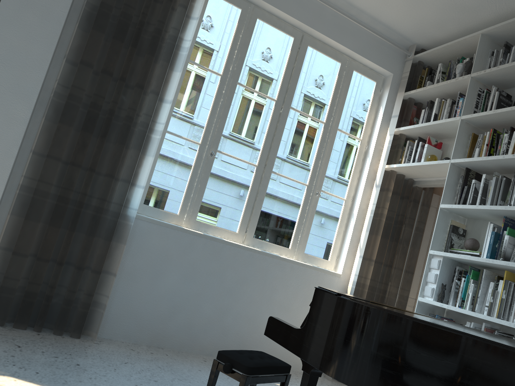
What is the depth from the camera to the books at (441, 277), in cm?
341.3
